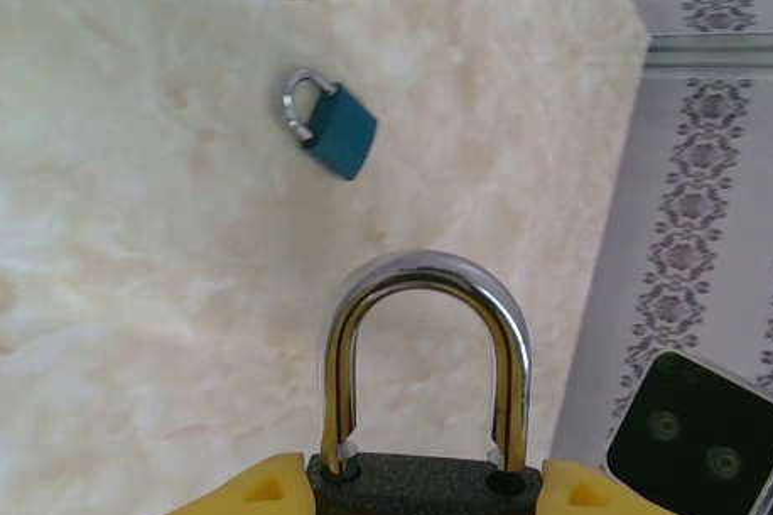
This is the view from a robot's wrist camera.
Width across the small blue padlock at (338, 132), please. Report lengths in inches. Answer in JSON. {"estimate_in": 1.4}
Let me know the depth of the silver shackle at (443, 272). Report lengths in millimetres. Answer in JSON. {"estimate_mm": 78}
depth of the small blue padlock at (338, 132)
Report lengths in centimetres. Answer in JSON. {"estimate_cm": 32.3}
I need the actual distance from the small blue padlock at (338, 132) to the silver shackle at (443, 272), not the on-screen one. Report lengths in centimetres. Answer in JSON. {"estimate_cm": 25.7}
